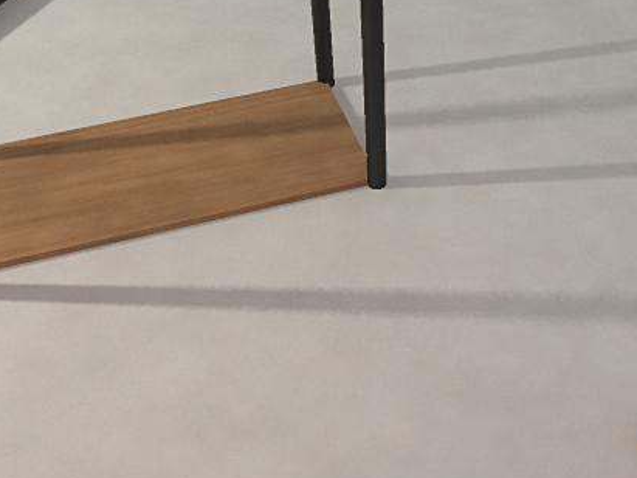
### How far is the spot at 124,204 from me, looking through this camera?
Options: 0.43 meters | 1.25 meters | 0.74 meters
0.74 meters

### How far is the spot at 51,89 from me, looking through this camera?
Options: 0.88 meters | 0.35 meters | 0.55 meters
0.88 meters

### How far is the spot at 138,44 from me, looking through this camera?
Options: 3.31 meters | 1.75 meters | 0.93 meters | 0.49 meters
0.93 meters

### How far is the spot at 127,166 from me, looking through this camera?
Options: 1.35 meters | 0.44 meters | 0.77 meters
0.77 meters

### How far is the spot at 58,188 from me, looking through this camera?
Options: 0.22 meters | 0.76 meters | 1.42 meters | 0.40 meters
0.76 meters

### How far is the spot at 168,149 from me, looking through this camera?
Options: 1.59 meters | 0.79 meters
0.79 meters

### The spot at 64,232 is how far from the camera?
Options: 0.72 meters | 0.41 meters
0.72 meters

